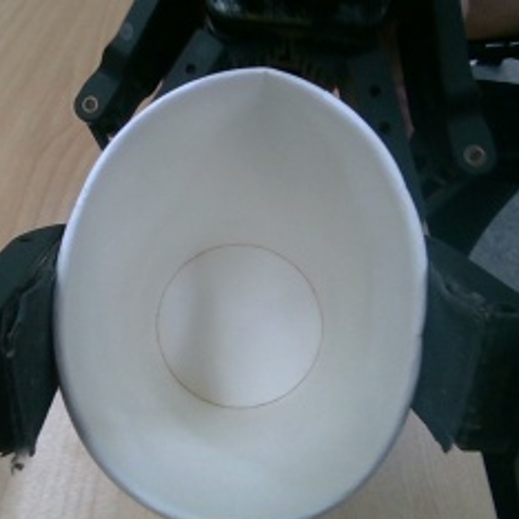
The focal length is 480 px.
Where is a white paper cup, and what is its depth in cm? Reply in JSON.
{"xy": [240, 296], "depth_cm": 10.6}
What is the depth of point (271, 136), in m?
0.092
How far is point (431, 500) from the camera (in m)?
0.189
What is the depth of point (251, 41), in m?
0.139
